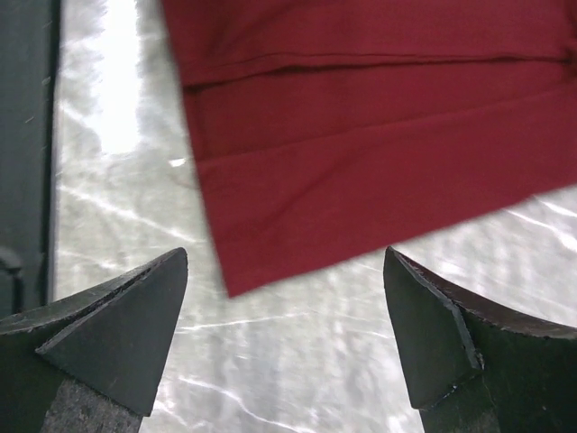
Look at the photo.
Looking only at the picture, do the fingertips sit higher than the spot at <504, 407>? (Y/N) Y.
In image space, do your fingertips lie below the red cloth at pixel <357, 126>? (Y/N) Y.
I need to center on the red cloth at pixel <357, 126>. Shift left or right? It's right for the red cloth at pixel <357, 126>.
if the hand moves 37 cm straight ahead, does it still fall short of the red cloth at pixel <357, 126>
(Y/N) N.
